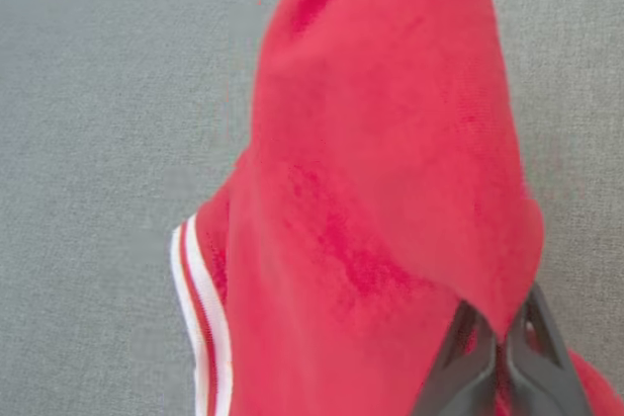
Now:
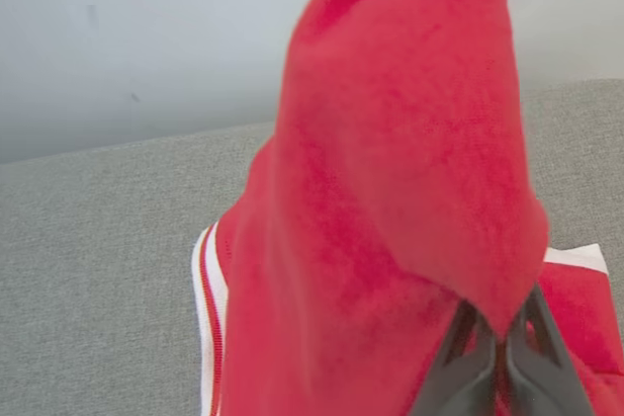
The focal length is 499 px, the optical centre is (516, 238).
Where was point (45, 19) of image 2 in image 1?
out of view
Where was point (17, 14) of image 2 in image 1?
out of view
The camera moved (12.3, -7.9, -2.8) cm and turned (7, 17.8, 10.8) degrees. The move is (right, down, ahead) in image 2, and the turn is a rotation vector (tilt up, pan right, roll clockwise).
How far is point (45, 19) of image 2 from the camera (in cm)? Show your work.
Match in image 1: out of view, so can't triangulate
Estimated depth ≈ 32.5 cm
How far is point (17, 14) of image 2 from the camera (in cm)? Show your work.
Match in image 1: out of view, so can't triangulate
Estimated depth ≈ 31.8 cm
